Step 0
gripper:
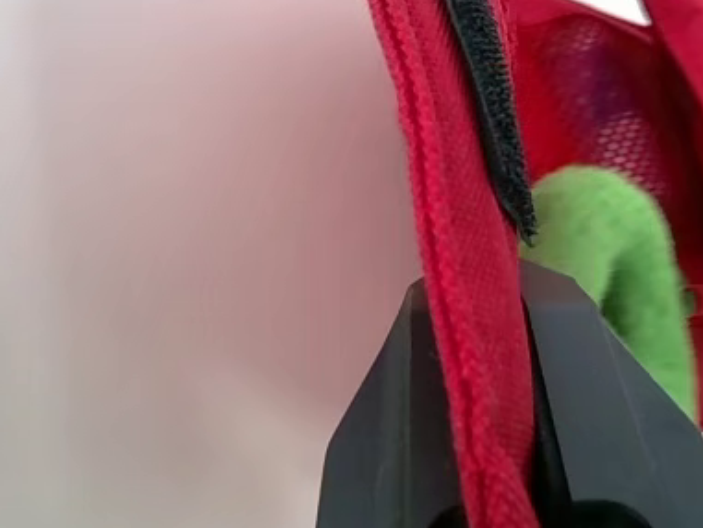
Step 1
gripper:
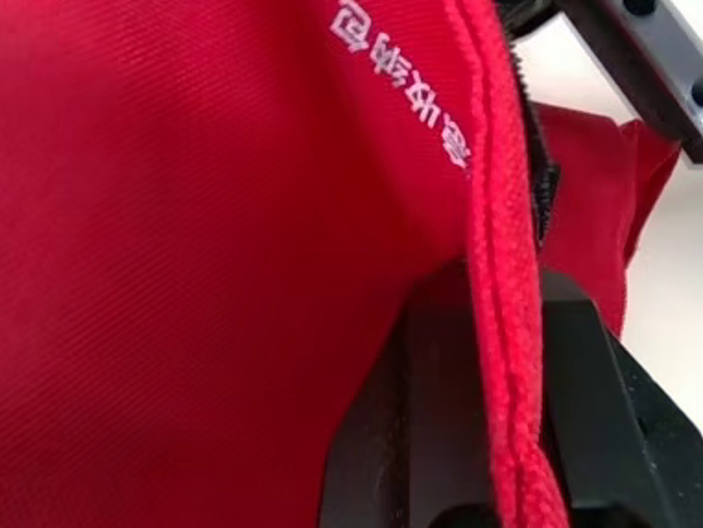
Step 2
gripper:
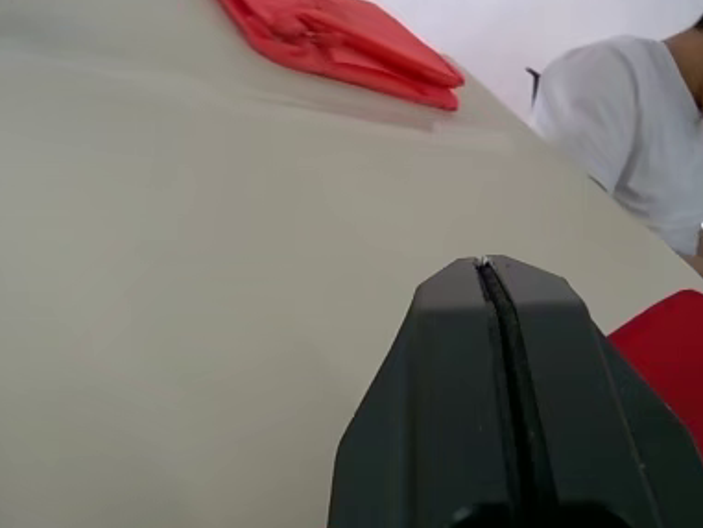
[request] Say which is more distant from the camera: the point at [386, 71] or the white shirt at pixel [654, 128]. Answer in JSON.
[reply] {"result": "white shirt at pixel [654, 128]"}
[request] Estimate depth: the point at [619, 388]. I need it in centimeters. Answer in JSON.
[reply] {"result_cm": 6.7}
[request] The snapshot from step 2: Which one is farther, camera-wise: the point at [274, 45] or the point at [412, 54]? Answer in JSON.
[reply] {"result": "point at [412, 54]"}
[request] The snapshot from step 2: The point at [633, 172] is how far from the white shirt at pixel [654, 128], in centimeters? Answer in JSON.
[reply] {"result_cm": 6.5}
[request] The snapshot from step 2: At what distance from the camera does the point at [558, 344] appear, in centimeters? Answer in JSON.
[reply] {"result_cm": 6.9}
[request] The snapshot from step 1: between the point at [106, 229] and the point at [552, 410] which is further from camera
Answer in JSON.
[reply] {"result": "point at [106, 229]"}
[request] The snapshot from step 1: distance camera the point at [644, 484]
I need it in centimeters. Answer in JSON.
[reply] {"result_cm": 5.8}
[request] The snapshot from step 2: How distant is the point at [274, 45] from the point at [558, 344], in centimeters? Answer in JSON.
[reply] {"result_cm": 49.4}
